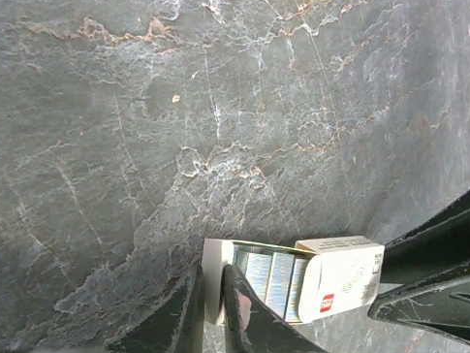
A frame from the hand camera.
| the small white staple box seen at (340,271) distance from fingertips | 6.9 cm |
